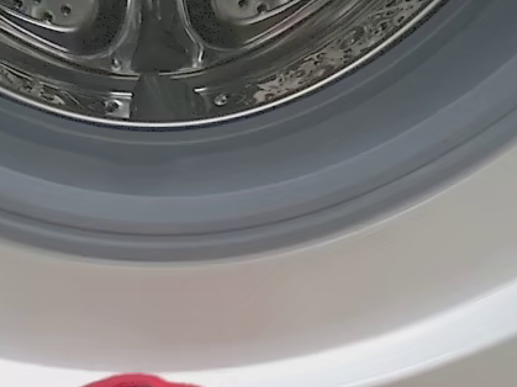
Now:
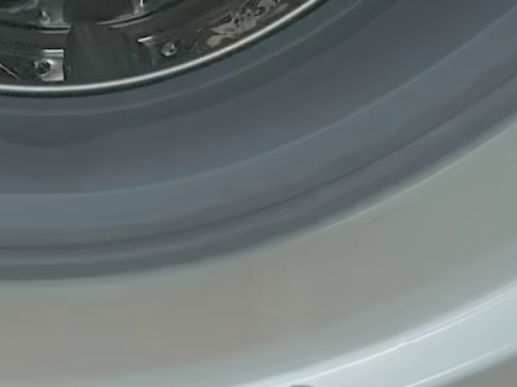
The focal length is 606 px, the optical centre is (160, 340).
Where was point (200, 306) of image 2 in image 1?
[238, 296]
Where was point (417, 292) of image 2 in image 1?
[404, 300]
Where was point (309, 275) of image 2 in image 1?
[322, 279]
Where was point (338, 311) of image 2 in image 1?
[343, 310]
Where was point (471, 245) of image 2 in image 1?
[447, 266]
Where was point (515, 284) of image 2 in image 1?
[479, 299]
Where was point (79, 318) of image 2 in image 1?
[146, 297]
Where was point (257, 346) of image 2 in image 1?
[278, 333]
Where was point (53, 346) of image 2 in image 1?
[123, 318]
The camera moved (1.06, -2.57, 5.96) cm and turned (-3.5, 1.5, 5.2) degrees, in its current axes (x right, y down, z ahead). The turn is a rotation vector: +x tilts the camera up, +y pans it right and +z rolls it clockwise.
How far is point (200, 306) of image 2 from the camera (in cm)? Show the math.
In image 1: (238, 296)
Lens distortion: small
With the camera's turn undone = (238, 296) rotated by (3.5, -1.5, -5.2) degrees = (216, 253)
Disparity in y = 253 - 306 = -53 px
Pixels from centre = 253 - 340 = -87 px
Depth = (focal length · move down - pixels from centre · move ahead) / disparity = (606 · (-2.57) - (-87) · 5.96) / (-53) = (-1557.42 - (-518.52)) / (-53) = -1038.9 / (-53) = 19.6 cm
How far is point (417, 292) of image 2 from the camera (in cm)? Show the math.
In image 1: (404, 300)
Lens distortion: small
With the camera's turn undone = (404, 300) rotated by (3.5, -1.5, -5.2) degrees = (381, 242)
Disparity in y = 242 - 292 = -50 px
Pixels from centre = 242 - 340 = -98 px
Depth = (focal length · move down - pixels from centre · move ahead) / disparity = (606 · (-2.57) - (-98) · 5.96) / (-50) = (-1557.42 - (-584.08)) / (-50) = -973.34 / (-50) = 19.5 cm
